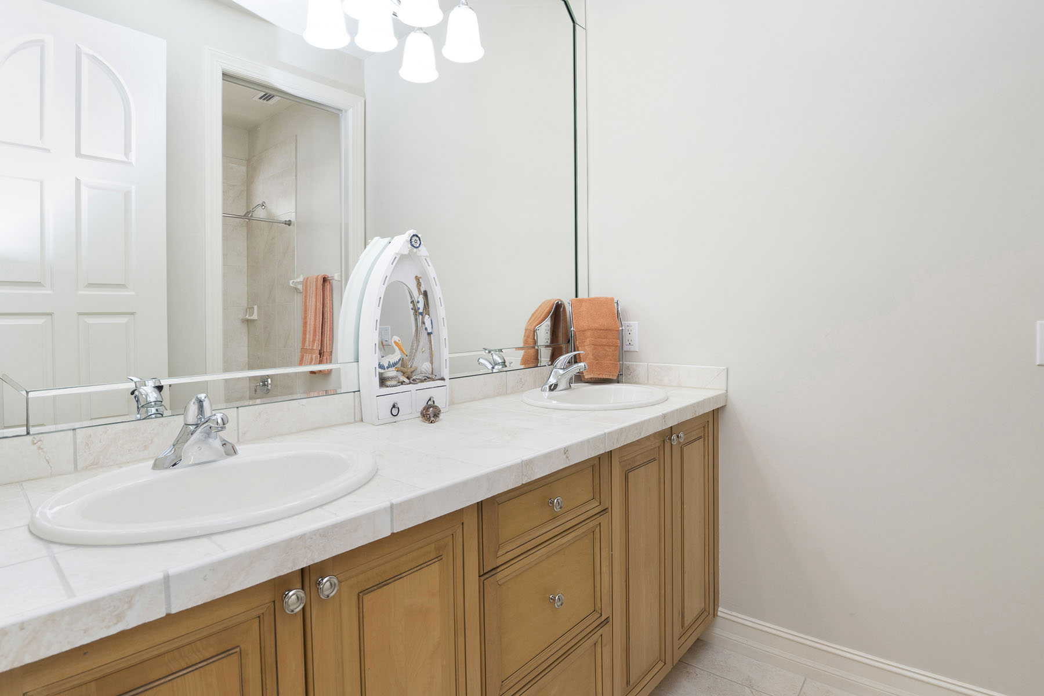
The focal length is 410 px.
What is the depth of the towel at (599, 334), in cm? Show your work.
Endpoints: (594, 297), (601, 380)
Actual span ≈ 31.9 cm
Apparent span = √((601 - 594)² + (380 - 297)²) = 83 px
Distance = focal length × actual span / apparent span = 410 × 31.9 / 83 = 157.6 cm
